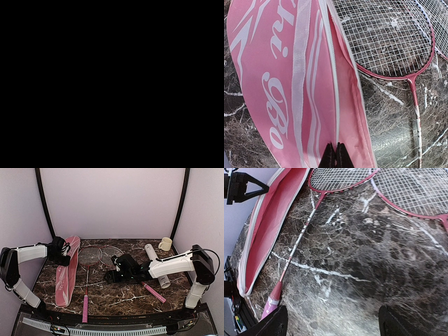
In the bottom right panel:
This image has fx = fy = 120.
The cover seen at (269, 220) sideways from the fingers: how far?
Left by 17.1 cm.

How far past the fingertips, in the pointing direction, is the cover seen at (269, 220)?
23.2 cm.

